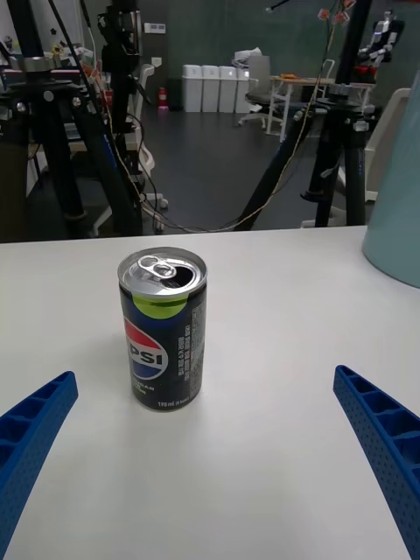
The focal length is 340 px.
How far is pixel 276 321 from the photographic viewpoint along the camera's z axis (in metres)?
0.322

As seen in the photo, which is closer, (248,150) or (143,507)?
(143,507)

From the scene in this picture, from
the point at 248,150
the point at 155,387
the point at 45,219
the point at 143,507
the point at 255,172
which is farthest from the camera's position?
the point at 248,150

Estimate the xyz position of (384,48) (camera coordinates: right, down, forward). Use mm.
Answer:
(2412, -3195, 4648)

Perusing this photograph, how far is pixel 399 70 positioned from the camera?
604.6 centimetres

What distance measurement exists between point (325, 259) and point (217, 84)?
625.2 centimetres

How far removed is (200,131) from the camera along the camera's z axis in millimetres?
4828

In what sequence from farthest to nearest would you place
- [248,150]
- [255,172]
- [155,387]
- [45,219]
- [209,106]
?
[209,106] → [248,150] → [255,172] → [45,219] → [155,387]

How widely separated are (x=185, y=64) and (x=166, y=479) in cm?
674.0

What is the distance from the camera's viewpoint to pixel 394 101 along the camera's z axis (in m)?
1.598

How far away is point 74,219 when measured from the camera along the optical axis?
2.175 ft

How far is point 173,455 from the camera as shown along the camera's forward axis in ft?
0.692

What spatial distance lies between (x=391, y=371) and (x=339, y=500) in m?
0.122

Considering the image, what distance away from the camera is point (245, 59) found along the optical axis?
5.572 meters

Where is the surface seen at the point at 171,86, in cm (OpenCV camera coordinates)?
(-62.3, -337.0, 586.4)

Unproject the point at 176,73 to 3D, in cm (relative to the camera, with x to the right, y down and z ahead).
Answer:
(-54.1, -355.4, 578.9)

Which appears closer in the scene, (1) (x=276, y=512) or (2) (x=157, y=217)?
(1) (x=276, y=512)

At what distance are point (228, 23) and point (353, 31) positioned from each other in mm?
6252

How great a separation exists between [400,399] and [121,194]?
54.6cm

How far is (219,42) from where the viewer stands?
224.98 inches

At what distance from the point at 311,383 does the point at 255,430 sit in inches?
2.46

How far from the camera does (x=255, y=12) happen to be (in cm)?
563.4

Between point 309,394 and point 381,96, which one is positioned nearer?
point 309,394
